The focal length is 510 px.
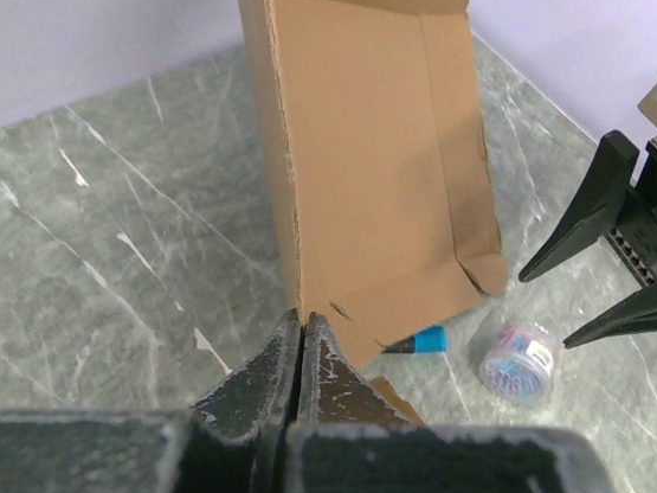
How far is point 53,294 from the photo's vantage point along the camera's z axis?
1.365 feet

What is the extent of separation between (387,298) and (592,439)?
0.801 ft

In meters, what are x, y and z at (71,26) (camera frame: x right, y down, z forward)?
(-0.235, -0.201, 0.470)

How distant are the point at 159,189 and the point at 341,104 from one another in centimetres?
20.1

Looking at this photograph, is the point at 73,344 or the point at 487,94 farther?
the point at 487,94

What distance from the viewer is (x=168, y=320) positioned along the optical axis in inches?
16.92

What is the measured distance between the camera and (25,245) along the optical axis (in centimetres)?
43.1

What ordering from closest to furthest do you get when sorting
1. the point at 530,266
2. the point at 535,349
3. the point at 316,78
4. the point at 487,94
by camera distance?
the point at 530,266 < the point at 316,78 < the point at 535,349 < the point at 487,94

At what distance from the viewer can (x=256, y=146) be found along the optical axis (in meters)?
0.552

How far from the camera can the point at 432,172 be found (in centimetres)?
47.6

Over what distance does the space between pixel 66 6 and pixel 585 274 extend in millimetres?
594

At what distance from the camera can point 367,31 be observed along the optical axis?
0.421 m

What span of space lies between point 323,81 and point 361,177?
81mm

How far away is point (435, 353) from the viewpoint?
47.8cm

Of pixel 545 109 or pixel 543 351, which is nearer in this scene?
pixel 543 351

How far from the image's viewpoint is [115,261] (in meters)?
0.445

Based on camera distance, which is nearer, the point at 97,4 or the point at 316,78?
the point at 316,78

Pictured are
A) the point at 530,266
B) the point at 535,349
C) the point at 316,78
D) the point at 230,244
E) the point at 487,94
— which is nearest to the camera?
the point at 530,266

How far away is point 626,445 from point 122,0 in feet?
2.105

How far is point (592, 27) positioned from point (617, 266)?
0.341 metres

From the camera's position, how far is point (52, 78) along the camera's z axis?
49.2 cm

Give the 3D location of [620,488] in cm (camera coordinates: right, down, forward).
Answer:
(26.8, 22.1, 45.6)

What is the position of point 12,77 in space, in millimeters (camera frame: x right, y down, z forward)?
(-287, -153, 464)
